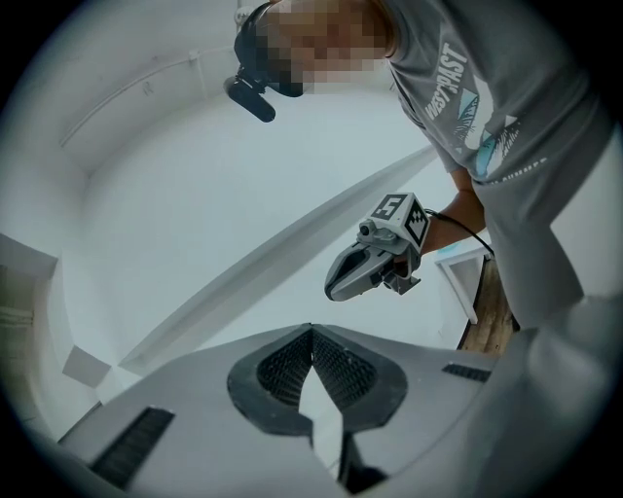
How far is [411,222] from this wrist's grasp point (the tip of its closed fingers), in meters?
0.189

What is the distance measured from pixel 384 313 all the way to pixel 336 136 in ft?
3.320

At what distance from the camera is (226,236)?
1.602ft

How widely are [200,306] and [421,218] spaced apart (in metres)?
0.815

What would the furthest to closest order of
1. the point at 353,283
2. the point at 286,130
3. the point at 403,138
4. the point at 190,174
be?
the point at 403,138
the point at 286,130
the point at 190,174
the point at 353,283

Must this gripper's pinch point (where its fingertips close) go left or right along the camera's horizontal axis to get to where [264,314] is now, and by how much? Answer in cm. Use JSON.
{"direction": "left", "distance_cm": 21.9}

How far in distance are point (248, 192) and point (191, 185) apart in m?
0.270

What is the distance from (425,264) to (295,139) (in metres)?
1.065

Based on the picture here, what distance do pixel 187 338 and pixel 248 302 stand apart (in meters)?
0.365

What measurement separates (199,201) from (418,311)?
4.078 feet

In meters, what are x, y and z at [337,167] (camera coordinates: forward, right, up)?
(0.659, 0.122, 0.407)

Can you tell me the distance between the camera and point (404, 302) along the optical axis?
717 mm

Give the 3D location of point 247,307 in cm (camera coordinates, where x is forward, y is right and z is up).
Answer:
(59.1, -28.3, -25.2)

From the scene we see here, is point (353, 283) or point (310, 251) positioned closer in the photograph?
point (353, 283)

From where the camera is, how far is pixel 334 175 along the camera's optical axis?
644 millimetres

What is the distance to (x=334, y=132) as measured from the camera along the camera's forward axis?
0.721m

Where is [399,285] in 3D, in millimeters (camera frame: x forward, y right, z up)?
(237, 156, -62)

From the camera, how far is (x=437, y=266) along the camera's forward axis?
0.836 meters

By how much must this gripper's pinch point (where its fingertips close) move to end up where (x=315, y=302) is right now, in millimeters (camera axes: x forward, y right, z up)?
(541, 8, -183)

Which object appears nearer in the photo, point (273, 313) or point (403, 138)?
point (273, 313)

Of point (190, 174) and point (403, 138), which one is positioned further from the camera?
point (403, 138)

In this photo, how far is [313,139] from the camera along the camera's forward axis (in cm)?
67.1

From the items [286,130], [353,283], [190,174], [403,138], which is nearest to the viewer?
[353,283]

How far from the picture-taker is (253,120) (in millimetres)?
626

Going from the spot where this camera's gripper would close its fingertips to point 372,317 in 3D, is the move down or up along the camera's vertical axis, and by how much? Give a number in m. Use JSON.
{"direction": "down", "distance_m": 0.280}

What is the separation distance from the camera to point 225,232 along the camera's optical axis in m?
0.490

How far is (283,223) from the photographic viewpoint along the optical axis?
54.2 centimetres
